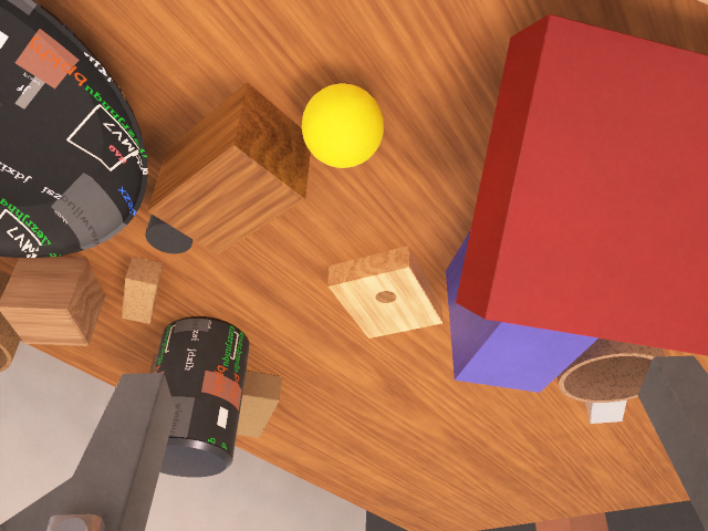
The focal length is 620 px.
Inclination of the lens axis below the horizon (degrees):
38
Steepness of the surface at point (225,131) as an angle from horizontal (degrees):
90
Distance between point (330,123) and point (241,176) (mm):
52
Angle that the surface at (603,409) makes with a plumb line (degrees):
90
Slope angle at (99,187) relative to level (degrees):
25
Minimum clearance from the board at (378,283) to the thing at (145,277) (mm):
122
